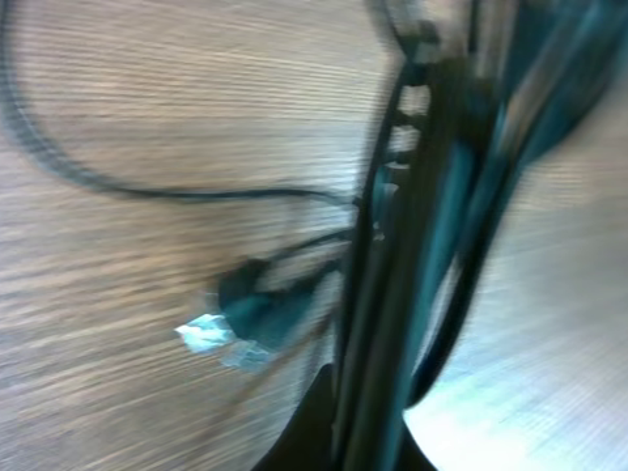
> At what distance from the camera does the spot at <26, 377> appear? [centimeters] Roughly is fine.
13
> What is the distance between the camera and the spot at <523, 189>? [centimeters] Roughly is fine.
27
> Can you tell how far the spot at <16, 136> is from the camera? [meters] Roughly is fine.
0.13
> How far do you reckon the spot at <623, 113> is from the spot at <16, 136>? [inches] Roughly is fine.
17
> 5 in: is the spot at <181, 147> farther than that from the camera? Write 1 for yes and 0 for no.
1
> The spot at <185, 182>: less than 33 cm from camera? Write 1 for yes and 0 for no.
1
